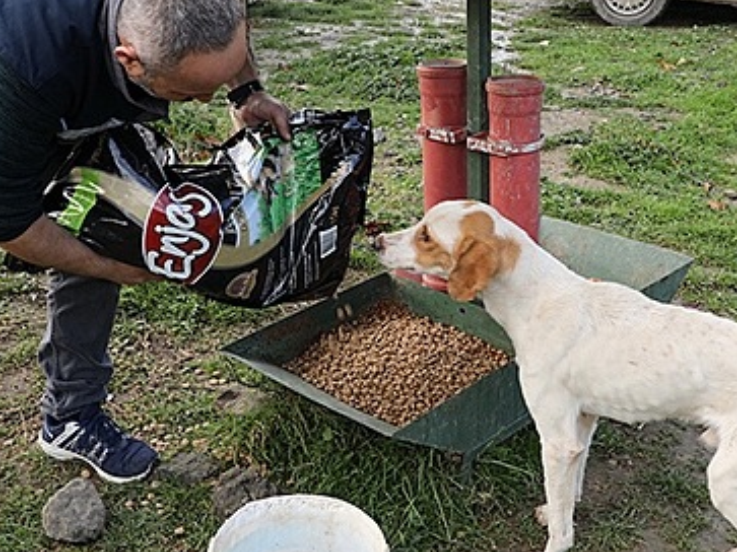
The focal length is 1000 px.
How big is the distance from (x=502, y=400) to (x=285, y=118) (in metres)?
1.13

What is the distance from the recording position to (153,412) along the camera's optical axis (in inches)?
153

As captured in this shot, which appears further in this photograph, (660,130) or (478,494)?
(660,130)

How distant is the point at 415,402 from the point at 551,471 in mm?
669

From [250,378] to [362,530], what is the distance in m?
1.66

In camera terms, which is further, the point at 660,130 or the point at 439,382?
the point at 660,130

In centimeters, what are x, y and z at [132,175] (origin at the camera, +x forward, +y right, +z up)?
(281, -64, 27)

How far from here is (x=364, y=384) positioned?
3514 mm

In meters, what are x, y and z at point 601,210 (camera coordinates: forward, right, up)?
(5.61, 1.33, 0.38)

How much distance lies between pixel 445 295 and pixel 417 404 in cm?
54

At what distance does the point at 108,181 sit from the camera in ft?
9.04

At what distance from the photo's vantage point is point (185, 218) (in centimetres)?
275

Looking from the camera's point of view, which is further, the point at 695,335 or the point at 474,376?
the point at 474,376

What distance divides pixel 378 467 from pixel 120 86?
1.53 m

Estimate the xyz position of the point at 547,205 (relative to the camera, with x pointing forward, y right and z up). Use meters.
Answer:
(5.68, 1.03, 0.40)

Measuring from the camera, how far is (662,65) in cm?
877

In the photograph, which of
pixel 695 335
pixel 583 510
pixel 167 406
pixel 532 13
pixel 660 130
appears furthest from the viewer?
pixel 532 13

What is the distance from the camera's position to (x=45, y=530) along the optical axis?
3.23 metres

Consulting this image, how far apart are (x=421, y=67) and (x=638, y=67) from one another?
18.2ft

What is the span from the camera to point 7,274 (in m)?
5.01

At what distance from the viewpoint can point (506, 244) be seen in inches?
116

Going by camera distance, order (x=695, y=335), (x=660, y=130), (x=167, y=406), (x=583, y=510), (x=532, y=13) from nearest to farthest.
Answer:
(x=695, y=335), (x=583, y=510), (x=167, y=406), (x=660, y=130), (x=532, y=13)

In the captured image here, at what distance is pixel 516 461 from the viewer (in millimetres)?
3446
